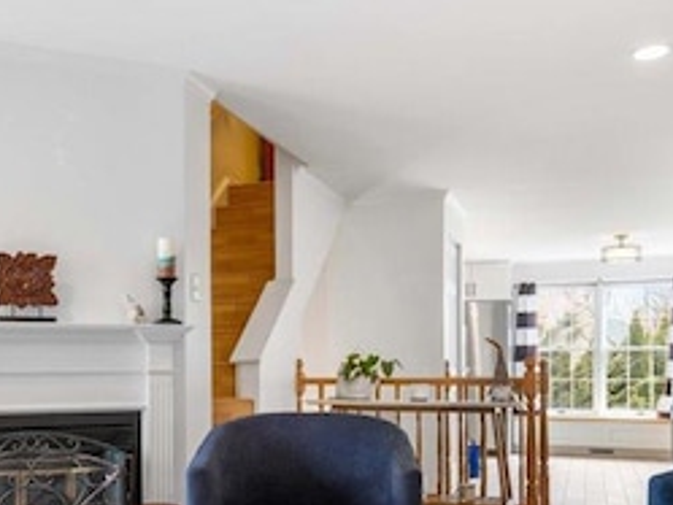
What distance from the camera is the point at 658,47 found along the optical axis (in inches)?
140

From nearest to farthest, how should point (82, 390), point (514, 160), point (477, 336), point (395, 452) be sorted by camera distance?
point (395, 452) → point (82, 390) → point (514, 160) → point (477, 336)

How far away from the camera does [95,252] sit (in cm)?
354

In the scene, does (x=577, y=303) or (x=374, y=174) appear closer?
(x=374, y=174)

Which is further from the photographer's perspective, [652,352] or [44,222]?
[652,352]

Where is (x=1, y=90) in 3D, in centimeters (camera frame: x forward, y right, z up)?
(346, -141, 67)

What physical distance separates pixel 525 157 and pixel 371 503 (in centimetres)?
304

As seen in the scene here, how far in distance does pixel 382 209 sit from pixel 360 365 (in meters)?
1.81

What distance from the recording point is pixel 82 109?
11.8 feet

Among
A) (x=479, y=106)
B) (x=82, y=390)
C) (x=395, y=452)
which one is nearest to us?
(x=395, y=452)

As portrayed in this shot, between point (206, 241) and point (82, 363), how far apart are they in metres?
0.88

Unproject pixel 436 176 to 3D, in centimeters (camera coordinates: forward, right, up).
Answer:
(585, 66, 49)

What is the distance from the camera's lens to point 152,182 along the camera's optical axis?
366cm

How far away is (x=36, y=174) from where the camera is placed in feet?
11.4

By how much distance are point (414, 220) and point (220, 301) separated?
1.89m

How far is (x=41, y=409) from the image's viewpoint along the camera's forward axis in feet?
10.8

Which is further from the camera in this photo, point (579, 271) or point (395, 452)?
point (579, 271)

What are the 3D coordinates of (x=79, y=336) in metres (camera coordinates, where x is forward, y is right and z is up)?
(3.40, -1.09, -0.36)

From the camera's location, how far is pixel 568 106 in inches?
170

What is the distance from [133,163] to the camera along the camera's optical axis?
144 inches

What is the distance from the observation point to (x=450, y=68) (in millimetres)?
3751

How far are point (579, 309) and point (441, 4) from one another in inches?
290

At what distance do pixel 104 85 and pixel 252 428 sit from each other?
1668 mm
